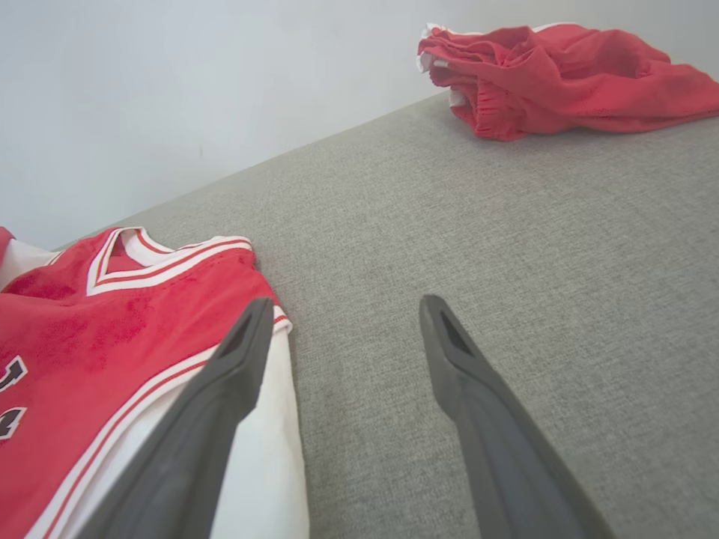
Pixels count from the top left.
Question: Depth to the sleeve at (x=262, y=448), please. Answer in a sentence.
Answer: Measured from the camera, the sleeve at (x=262, y=448) is 12.7 centimetres away.

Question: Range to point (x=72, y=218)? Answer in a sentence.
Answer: The estimated depth of point (x=72, y=218) from the camera is 56.1 centimetres.

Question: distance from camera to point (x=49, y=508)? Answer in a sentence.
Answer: The distance between the lens and point (x=49, y=508) is 12.8 centimetres.

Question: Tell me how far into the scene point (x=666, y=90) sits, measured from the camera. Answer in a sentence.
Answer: Point (x=666, y=90) appears at a camera distance of 21.3 centimetres.

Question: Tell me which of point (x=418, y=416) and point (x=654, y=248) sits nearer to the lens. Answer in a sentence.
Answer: Between point (x=654, y=248) and point (x=418, y=416), the nearer to the camera turns out to be point (x=418, y=416).

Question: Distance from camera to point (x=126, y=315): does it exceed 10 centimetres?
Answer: Yes.

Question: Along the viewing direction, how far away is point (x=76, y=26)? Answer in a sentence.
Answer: Point (x=76, y=26) appears at a camera distance of 44.4 centimetres.

